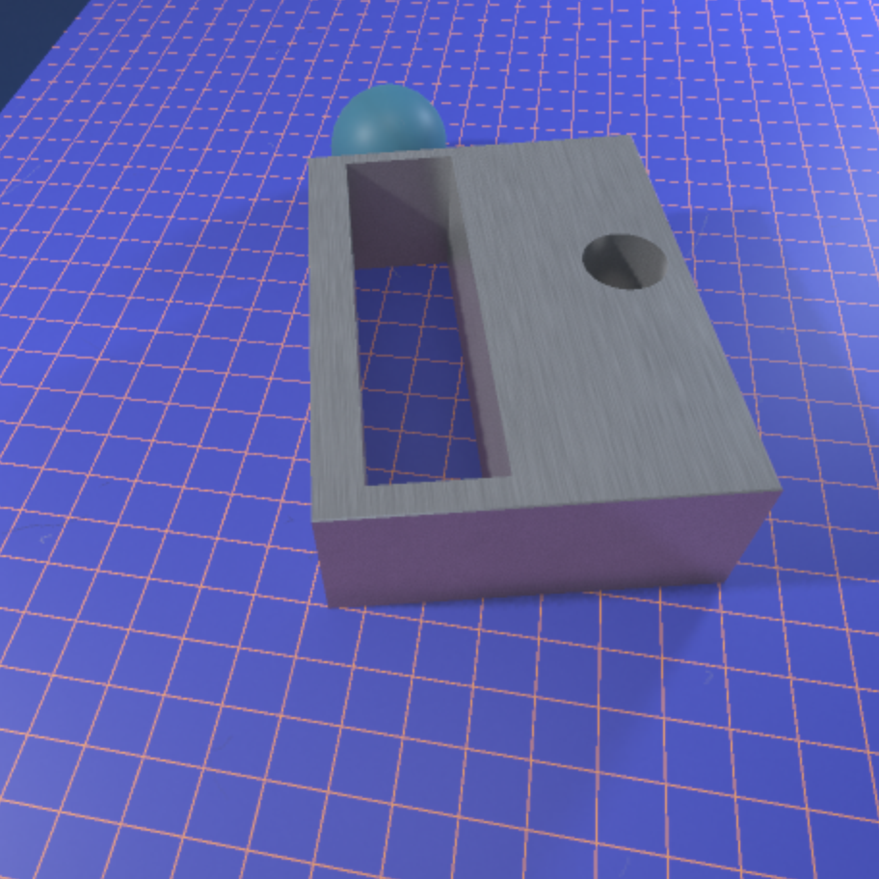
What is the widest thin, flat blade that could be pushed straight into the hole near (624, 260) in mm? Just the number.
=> 31
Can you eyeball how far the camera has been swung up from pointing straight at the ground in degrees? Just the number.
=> 37
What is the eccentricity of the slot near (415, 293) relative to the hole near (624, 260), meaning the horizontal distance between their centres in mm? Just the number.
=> 78
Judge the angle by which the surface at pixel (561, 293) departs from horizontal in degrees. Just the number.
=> 0
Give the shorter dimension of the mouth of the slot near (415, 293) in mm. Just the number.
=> 44
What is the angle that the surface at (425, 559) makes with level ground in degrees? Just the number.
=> 90
